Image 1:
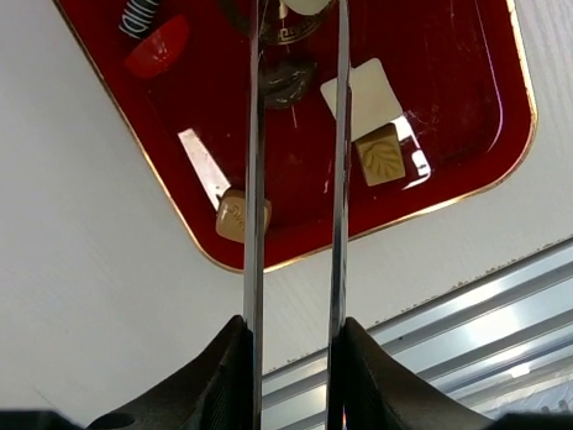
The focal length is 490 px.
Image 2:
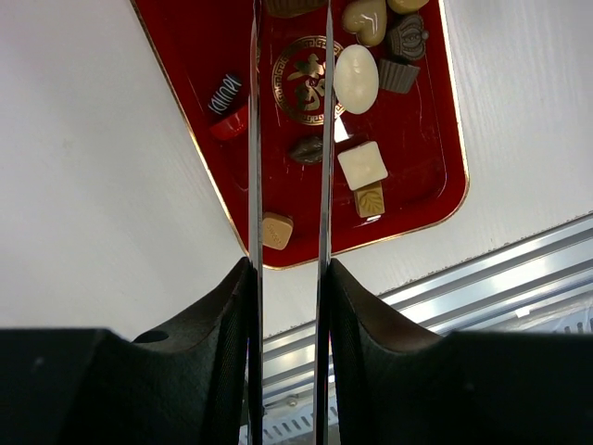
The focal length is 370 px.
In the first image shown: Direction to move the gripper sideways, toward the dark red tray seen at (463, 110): right.
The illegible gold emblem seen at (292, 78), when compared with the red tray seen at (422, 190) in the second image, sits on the left.
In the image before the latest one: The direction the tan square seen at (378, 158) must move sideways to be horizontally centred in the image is left.
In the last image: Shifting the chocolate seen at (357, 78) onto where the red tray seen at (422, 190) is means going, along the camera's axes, 6 centimeters to the right, 6 centimeters down and 5 centimeters forward.
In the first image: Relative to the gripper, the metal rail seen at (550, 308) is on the right.
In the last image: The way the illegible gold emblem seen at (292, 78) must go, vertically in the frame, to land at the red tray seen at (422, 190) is down.
